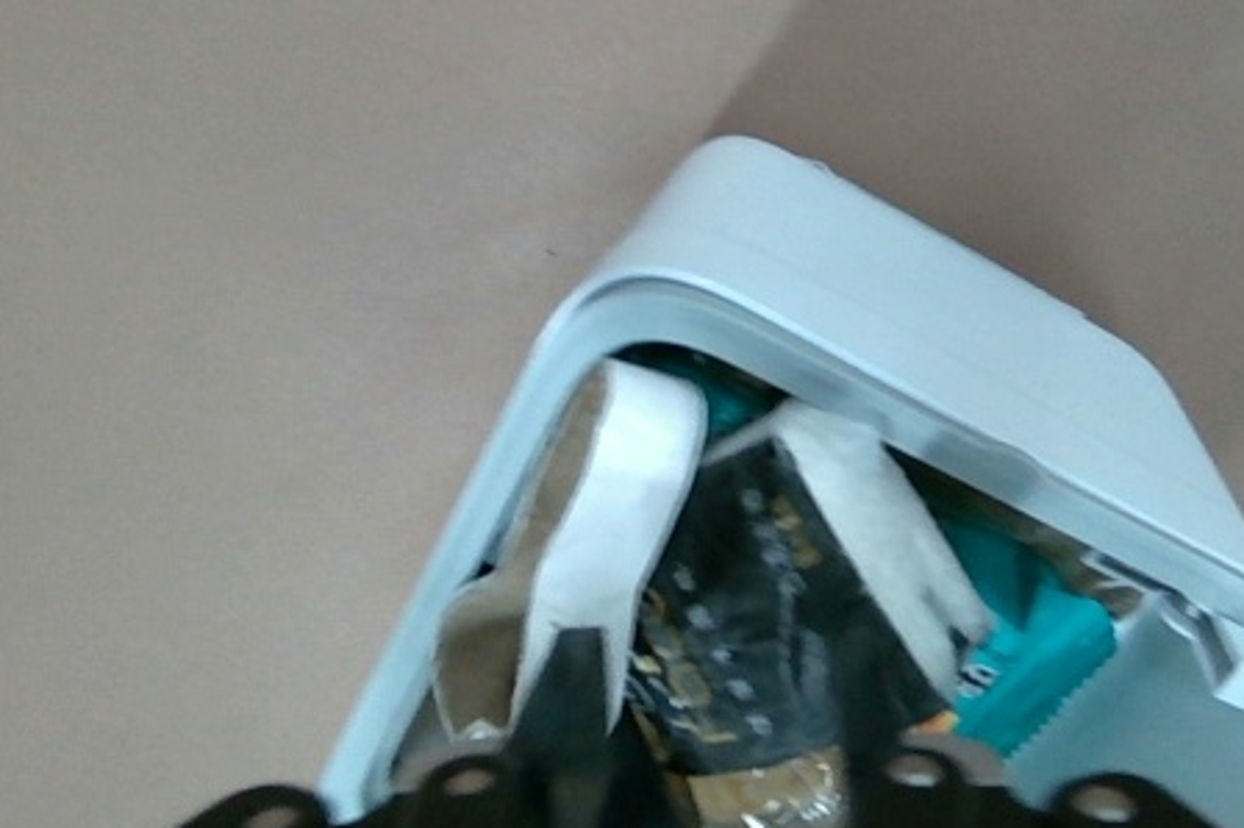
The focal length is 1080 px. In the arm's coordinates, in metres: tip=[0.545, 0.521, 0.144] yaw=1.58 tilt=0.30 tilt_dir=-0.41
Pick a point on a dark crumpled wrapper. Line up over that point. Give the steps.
Dark crumpled wrapper: pixel (726, 595)
Going straight down, the gripper lands at: (734, 609)
Error right in the image ≈ -0.002 m
Error up in the image ≈ 0.002 m
Image right, in the arm's axes = (cos(yaw), sin(yaw)) = (cos(1.58), sin(1.58)) = (-0.009, 1.000)
Image up, in the arm's axes = (-sin(yaw), cos(yaw)) = (-1.000, -0.009)
Move = error right × image right + error up × image up = -0.002 × (-0.009, 1.000) + 0.002 × (-1.000, -0.009) = (-0.002, -0.002) m
Target = tip + move = (0.545, 0.521) + (-0.002, -0.002) = (0.543, 0.519) m
Distance to move = √((-0.002)² + (-0.002)²) = 0.003 m
Lined up before moving (within 0.02 m)? 0.003 < 0.02, so yes
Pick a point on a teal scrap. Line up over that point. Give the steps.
Teal scrap: pixel (1031, 665)
Going straight down, the gripper lands at: (734, 609)
Error right in the image ≈ 0.053 m
Error up in the image ≈ -0.027 m
Image right, in the arm's axes = (cos(yaw), sin(yaw)) = (cos(1.58), sin(1.58)) = (-0.009, 1.000)
Image up, in the arm's axes = (-sin(yaw), cos(yaw)) = (-1.000, -0.009)
Move = error right × image right + error up × image up = 0.053 × (-0.009, 1.000) + (-0.027) × (-1.000, -0.009) = (0.027, 0.053) m
Target = tip + move = (0.545, 0.521) + (0.027, 0.053) = (0.572, 0.574) m
Distance to move = √(0.027² + 0.053²) = 0.059 m
Lined up before moving (within 0.02 m)? 0.059 ≥ 0.02, so no
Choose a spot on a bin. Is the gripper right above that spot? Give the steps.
Bin: pixel (864, 276)
Going straight down, the gripper lands at: (734, 609)
Error right in the image ≈ 0.018 m
Error up in the image ≈ 0.038 m
Image right, in the arm's axes = (cos(yaw), sin(yaw)) = (cos(1.58), sin(1.58)) = (-0.009, 1.000)
Image up, in the arm's axes = (-sin(yaw), cos(yaw)) = (-1.000, -0.009)
Move = error right × image right + error up × image up = 0.018 × (-0.009, 1.000) + 0.038 × (-1.000, -0.009) = (-0.038, 0.018) m
Target = tip + move = (0.545, 0.521) + (-0.038, 0.018) = (0.507, 0.539) m
Distance to move = √((-0.038)² + 0.018²) = 0.042 m
Lined up (within 0.02 m)? 0.042 ≥ 0.02, so no
